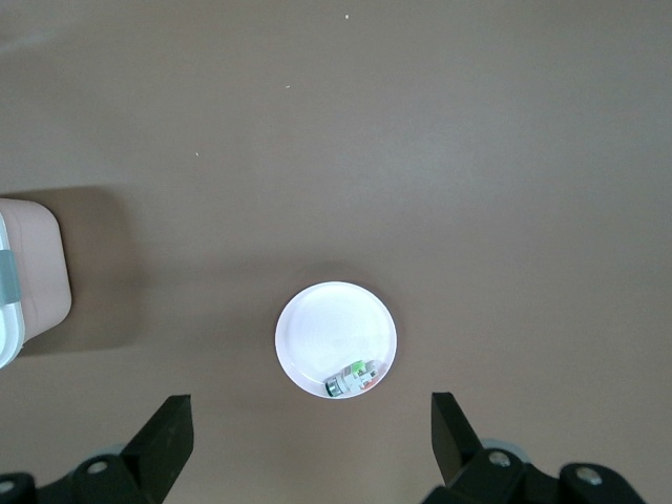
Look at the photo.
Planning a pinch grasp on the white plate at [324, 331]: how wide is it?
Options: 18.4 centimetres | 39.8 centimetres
18.4 centimetres
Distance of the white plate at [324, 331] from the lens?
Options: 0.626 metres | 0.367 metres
0.626 metres
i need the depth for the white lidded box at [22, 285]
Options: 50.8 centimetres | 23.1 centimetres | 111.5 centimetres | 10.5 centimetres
50.8 centimetres
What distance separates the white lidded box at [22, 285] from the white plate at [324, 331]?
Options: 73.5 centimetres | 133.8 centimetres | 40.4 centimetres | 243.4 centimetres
40.4 centimetres
